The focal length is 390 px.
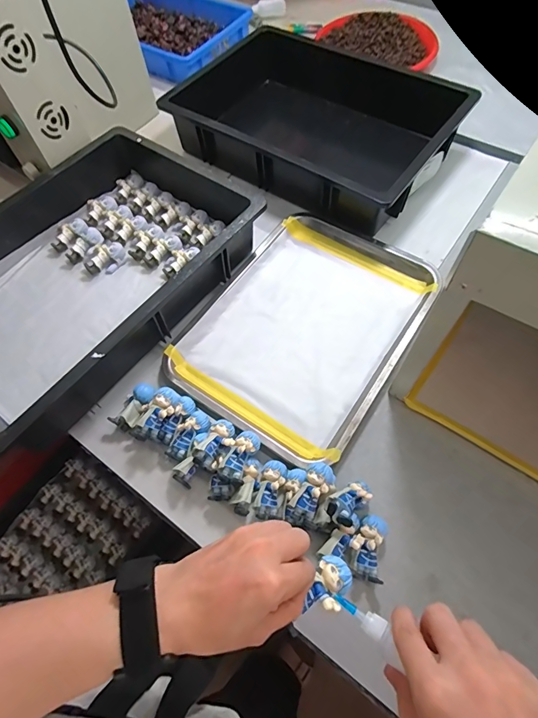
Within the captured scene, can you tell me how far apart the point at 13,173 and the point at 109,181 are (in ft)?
0.822

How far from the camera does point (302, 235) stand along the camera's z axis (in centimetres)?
62.3

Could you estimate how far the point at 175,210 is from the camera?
63.5cm

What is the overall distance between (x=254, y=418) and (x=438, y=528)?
23.9 centimetres

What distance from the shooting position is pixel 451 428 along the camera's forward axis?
1.531 feet

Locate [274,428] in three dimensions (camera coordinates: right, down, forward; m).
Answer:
(0.006, 0.086, 0.486)

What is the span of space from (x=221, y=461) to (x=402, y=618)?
231mm

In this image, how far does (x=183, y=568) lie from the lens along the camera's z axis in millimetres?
262

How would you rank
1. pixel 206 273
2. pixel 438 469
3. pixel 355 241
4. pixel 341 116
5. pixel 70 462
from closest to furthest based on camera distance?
pixel 438 469 → pixel 206 273 → pixel 355 241 → pixel 341 116 → pixel 70 462

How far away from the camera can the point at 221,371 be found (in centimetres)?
52.5

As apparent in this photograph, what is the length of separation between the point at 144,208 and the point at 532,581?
71.8cm

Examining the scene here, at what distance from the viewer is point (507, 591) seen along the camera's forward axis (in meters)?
0.393

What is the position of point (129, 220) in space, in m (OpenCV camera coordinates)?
(-0.223, -0.220, 0.626)

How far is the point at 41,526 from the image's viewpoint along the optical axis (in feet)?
2.906

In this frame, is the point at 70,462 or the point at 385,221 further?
the point at 70,462

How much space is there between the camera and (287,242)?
24.24 inches

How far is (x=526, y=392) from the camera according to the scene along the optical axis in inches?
18.70

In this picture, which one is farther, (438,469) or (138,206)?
(138,206)

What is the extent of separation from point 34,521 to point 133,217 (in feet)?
2.373

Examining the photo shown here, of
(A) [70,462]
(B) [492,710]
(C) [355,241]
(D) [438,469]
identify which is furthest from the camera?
(A) [70,462]

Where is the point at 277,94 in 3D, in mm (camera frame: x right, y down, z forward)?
(16, -521, 775)

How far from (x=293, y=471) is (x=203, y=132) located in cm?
56.3

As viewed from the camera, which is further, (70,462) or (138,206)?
(70,462)
